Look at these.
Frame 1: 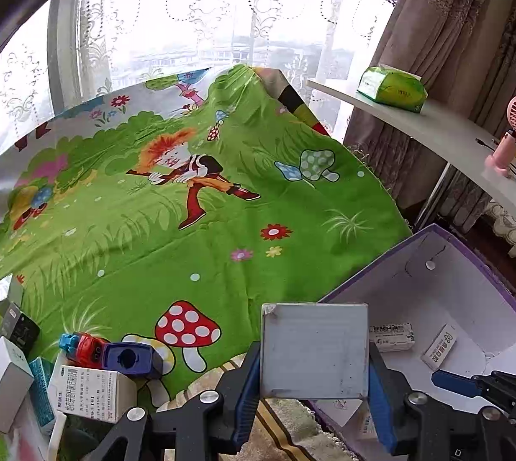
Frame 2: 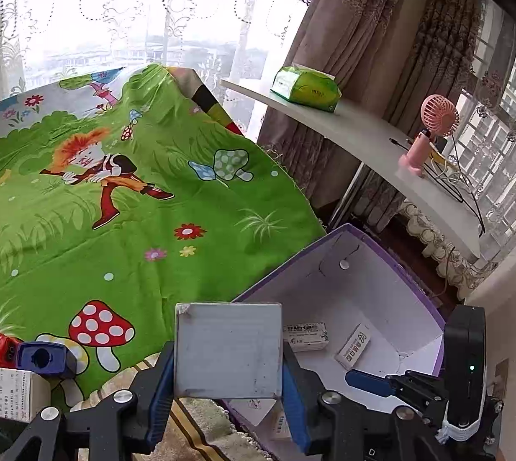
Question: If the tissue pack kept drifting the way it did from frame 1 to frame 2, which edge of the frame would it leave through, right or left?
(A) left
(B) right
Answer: (A) left

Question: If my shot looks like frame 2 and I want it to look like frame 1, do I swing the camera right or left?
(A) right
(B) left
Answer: (B) left

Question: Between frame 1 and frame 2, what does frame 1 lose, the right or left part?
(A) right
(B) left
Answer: (A) right

